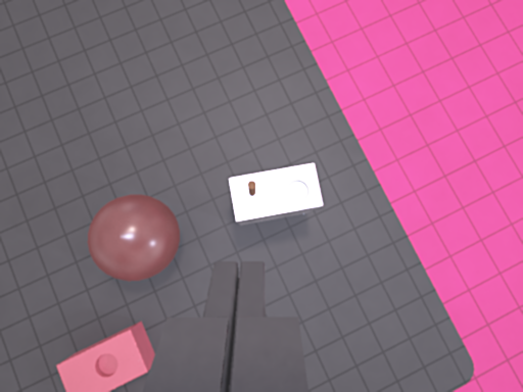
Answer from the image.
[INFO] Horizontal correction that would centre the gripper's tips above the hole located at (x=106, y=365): 133 millimetres
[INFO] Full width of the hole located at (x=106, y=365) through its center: 17 millimetres
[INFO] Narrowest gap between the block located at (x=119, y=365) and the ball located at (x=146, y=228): 39 millimetres
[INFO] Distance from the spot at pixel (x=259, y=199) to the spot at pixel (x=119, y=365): 170 millimetres
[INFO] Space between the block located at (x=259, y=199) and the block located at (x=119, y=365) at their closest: 118 millimetres
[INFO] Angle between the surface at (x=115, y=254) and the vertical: 68°
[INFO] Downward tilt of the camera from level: 83°
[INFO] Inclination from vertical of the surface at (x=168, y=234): 27°
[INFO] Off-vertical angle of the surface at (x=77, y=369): 90°
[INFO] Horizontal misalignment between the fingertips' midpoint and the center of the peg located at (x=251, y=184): 49 millimetres
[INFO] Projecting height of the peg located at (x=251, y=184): 35 millimetres
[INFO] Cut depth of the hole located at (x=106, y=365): 6 millimetres
